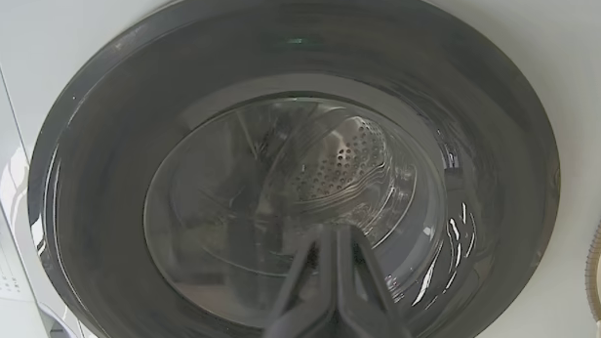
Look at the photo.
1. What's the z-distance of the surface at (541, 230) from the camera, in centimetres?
44.8 cm, roughly.
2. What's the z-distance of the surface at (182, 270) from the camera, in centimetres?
51.6 cm, roughly.
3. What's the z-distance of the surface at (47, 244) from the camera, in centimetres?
41.9 cm, roughly.
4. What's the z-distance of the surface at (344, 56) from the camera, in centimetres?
36.5 cm, roughly.
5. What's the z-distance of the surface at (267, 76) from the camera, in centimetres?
37.7 cm, roughly.
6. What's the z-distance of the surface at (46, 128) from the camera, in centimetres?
37.1 cm, roughly.
